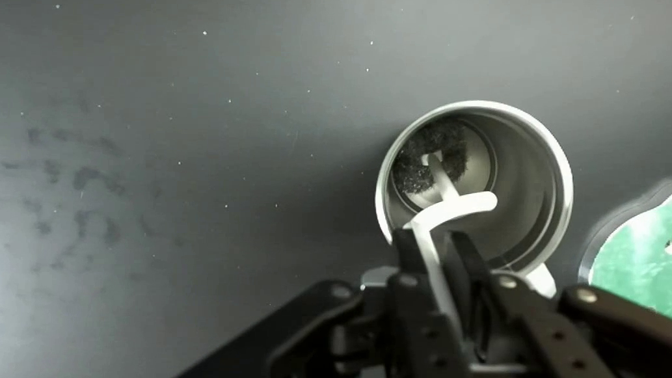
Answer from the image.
Question: If I'm looking through this camera, how far away is the spot at (285, 244)?
Answer: 0.451 meters

Question: If I'm looking through this camera, how far away is the spot at (659, 249)?
Answer: 0.448 meters

Question: If I'm looking through this camera, how far away is the spot at (340, 373)?
Answer: 0.120 meters

Question: If I'm looking through this camera, how far away is the spot at (237, 285)?
Answer: 0.456 meters

Question: If I'm looking through this camera, how far away is the spot at (167, 36)?
Answer: 0.418 meters

Question: If I'm looking through this camera, how far away is the spot at (646, 15)?
Answer: 0.434 meters

